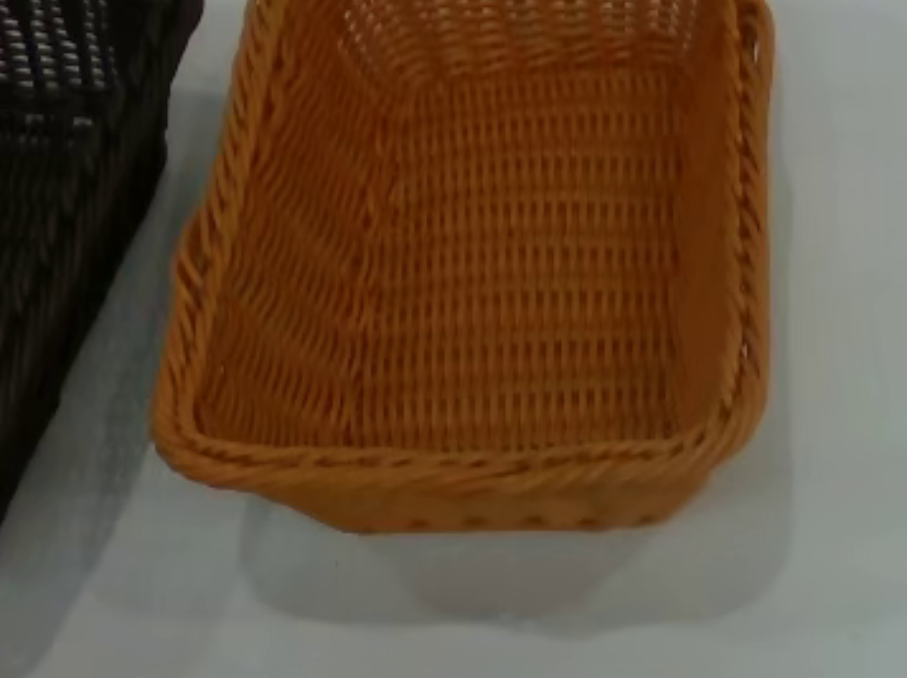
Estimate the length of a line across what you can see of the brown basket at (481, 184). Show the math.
Real span ~ 19.2 cm
Edge pixels: (211, 176), (767, 185)
Span in pixels = sqrt((767 - 211)**2 + (185 - 176)**2) = 556 px
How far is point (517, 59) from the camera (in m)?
0.65
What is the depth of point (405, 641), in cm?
52.2
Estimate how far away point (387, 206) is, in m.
0.62
